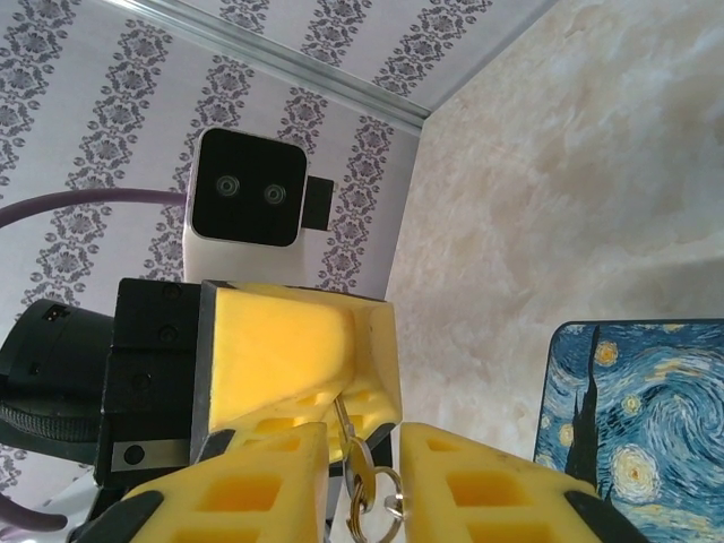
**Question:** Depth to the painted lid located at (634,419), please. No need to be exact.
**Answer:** 20 centimeters or so.

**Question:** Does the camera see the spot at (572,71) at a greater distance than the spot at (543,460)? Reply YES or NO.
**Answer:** YES

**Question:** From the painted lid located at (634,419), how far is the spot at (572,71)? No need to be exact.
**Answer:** They're about 36 centimeters apart.

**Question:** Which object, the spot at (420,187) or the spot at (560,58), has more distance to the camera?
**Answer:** the spot at (420,187)

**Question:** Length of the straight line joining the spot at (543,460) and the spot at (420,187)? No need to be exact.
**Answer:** Roughly 54 centimeters.

